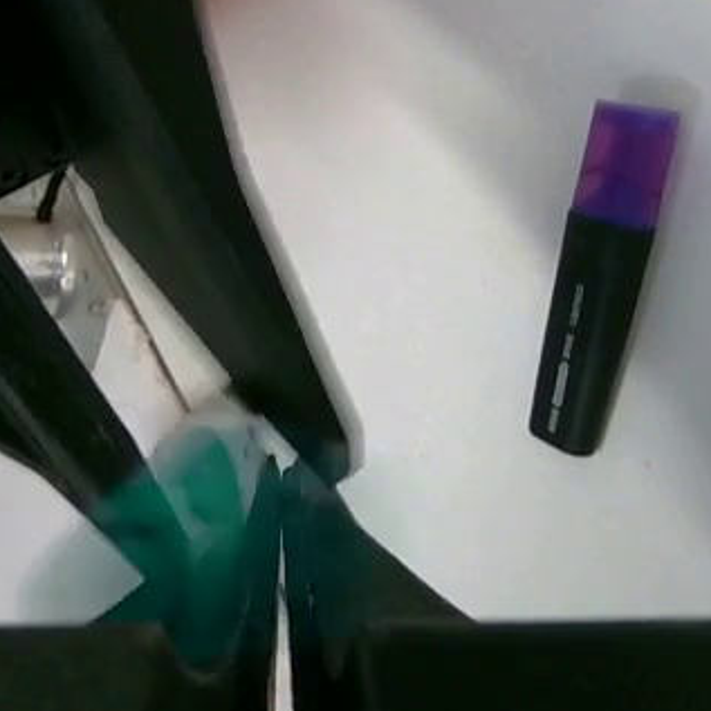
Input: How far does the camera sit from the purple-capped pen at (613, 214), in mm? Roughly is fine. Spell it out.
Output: Two hundred forty-eight millimetres
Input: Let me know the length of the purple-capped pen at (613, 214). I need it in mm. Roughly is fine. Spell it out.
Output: One hundred two millimetres
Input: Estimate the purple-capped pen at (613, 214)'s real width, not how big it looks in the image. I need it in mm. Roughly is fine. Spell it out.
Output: Twenty-four millimetres
